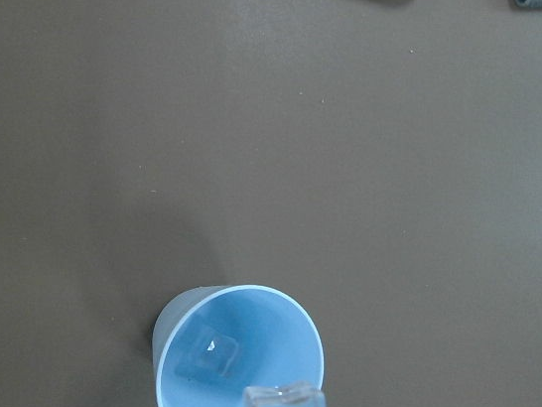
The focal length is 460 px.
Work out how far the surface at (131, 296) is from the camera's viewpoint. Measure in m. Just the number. 0.263
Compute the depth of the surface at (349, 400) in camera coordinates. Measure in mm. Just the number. 313
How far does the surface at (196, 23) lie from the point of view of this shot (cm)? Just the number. 28.8
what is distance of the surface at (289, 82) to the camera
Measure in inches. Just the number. 12.2
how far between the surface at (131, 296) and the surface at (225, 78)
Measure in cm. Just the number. 14.5
